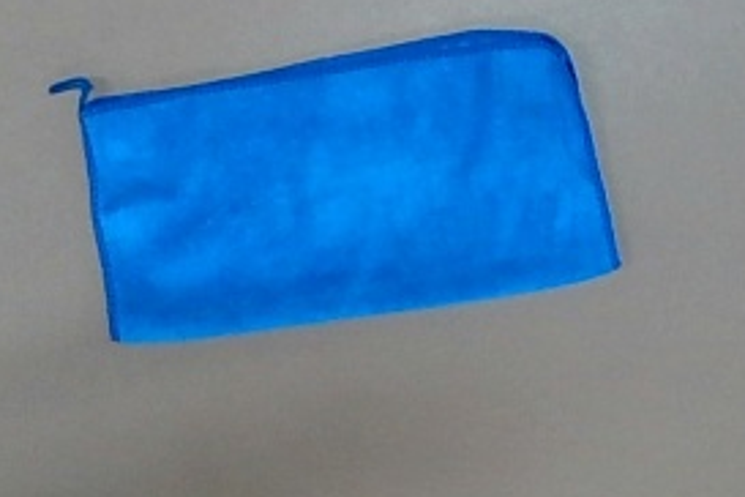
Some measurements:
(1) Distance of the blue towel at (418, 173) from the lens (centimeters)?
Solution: The blue towel at (418, 173) sits about 61 centimeters away.
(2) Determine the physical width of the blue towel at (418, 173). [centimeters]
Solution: My estimate is 15 centimeters.
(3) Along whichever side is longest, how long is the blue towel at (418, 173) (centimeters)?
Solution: It's 29 centimeters long.
